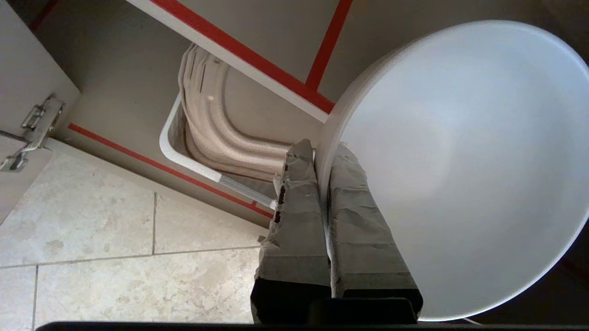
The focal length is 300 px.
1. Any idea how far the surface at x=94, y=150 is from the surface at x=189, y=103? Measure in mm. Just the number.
322
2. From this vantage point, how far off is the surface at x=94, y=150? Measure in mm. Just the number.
495
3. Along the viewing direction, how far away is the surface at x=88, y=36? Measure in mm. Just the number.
486
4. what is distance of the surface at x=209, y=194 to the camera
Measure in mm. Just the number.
562
